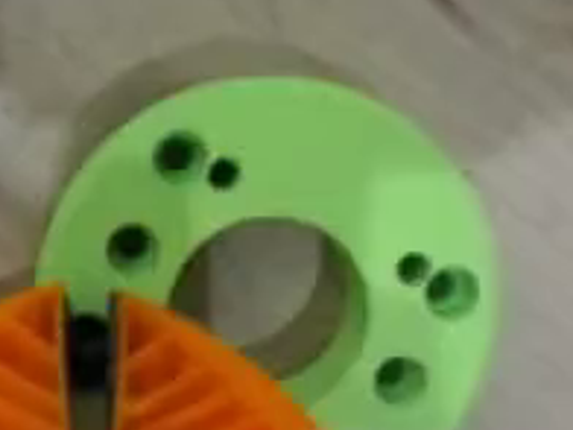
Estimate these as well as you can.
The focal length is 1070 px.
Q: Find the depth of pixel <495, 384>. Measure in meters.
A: 0.239 meters.
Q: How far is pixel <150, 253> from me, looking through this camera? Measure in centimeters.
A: 20.5 centimeters.
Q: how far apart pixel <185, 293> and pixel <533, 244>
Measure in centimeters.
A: 7.4 centimeters.
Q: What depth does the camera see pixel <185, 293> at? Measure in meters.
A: 0.221 meters.
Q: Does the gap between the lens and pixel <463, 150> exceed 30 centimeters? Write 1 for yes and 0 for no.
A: 0
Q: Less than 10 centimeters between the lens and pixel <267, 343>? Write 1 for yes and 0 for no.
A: 0
